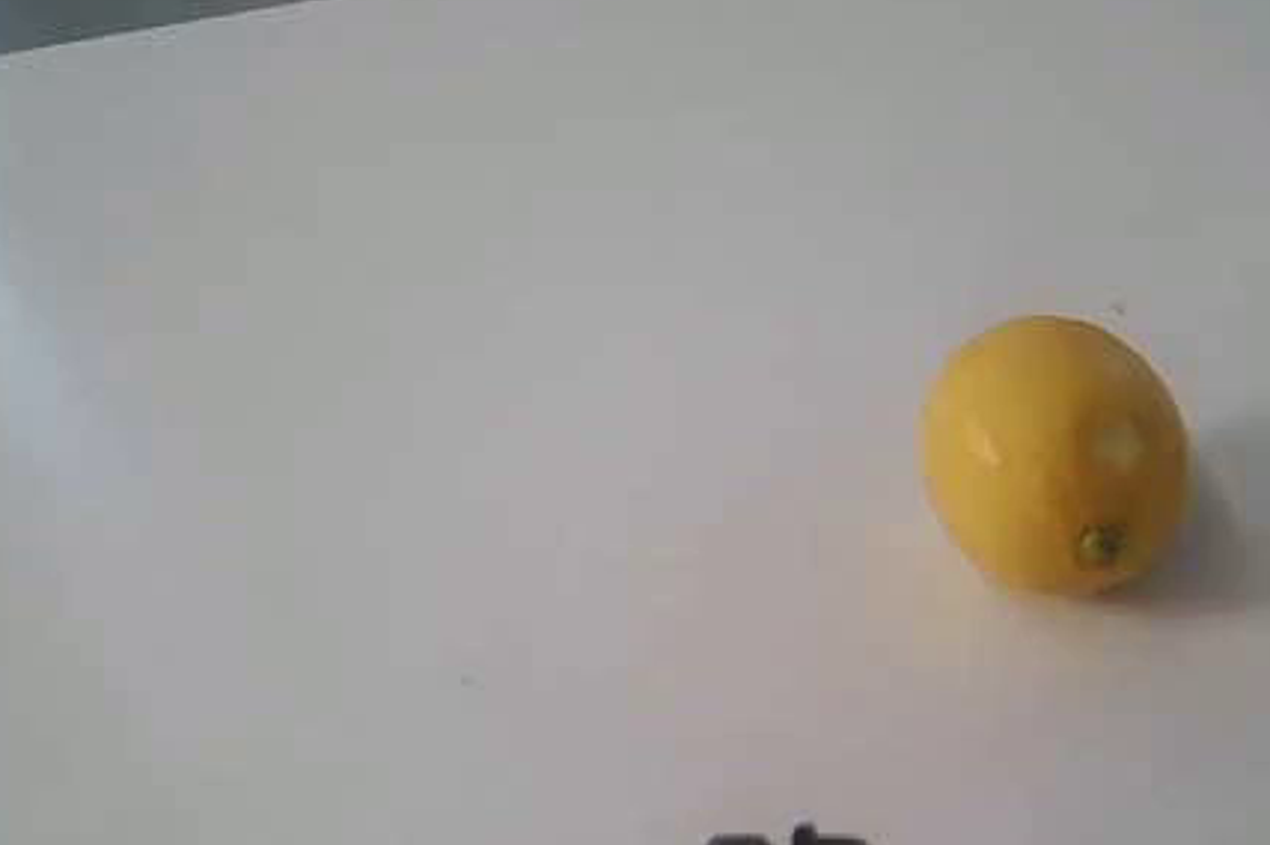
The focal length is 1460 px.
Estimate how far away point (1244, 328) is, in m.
0.39
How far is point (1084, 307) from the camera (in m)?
0.40
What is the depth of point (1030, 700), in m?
0.30
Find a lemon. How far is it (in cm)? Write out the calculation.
Position in the image: (1051, 426)
Edges: (993, 332), (1118, 583)
Size in the image = √((1118 - 993)² + (583 - 332)²) = 280 px
Real size ≈ 5.8 cm
Distance from the camera = focal length · real size / size in the image = 1460 · 5.8 / 280 = 30.2 cm
